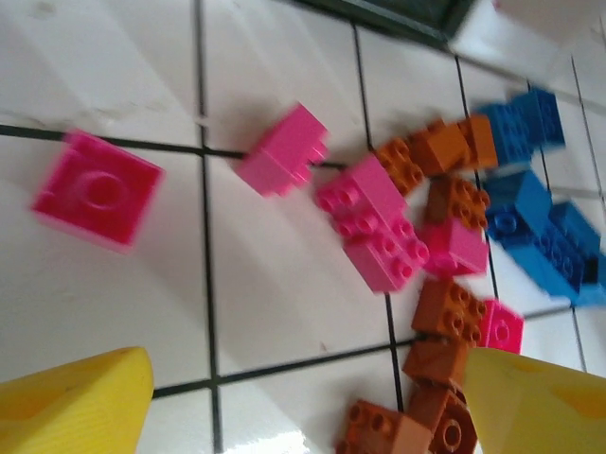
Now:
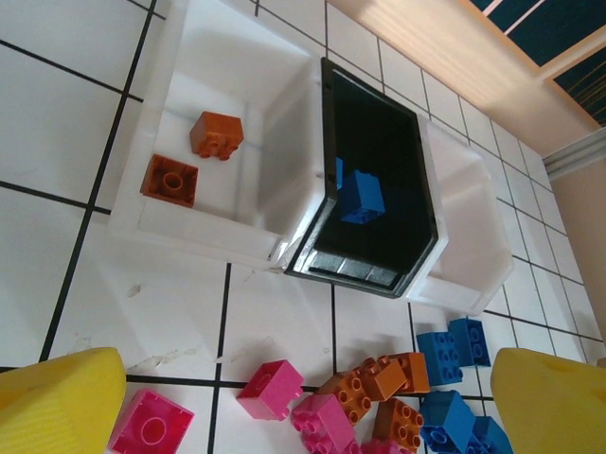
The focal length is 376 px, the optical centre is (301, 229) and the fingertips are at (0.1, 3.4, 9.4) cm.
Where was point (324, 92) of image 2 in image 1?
out of view
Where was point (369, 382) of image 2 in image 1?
[420, 149]
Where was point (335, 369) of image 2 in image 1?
[370, 144]
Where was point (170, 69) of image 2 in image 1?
out of view
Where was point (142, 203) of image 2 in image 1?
out of view
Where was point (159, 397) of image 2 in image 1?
[106, 145]
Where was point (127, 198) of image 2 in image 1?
out of view
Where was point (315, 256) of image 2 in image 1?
out of view
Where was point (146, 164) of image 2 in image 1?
out of view
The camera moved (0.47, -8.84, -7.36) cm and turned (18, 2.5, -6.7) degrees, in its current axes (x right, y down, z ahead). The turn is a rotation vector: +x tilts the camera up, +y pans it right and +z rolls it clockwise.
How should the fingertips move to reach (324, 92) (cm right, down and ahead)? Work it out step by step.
Same point in image 1: out of view, so can't triangulate
Depth by eye ≈ 29.9 cm
Right of the camera = (x - centre x) · depth / focal length = (324 - 301) · 29.9 / 376 = 1.8 cm
Down from the camera = (y - centre y) · depth / focal length = (92 - 229) · 29.9 / 376 = -10.9 cm
From the fingertips = (right, down, depth) - fingertips = (1.8, -10.9, 29.9) - (0.1, 3.4, 9.4) = (1.7, -14.3, 20.5) cm
Between the fingers? no
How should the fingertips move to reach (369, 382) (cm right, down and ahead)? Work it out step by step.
Same point in image 1: (420, 149)
Lens distortion: small
Corrected for the turn = (420, 149) rotated by (-18, -2.5, 6.7) degrees = (402, 282)
Parallax in y = 282 - 382 = -100 px
Pixels from centre = 282 - 229 = 53 px
Depth = (focal length · move down - pixels from centre · move ahead) / parallax = (376 · (-8.84) - 53 · (-7.36)) / (-100) = (-3323.84 - (-390.08)) / (-100) = -2933.76 / (-100) = 29.3 cm
Right of the camera ≈ 5.4 cm
Down from the camera ≈ 12.1 cm
From the fingertips = (right, down, depth) - fingertips = (5.4, 12.1, 29.3) - (0.1, 3.4, 9.4) = (5.3, 8.7, 19.9) cm
Between the fingers? no
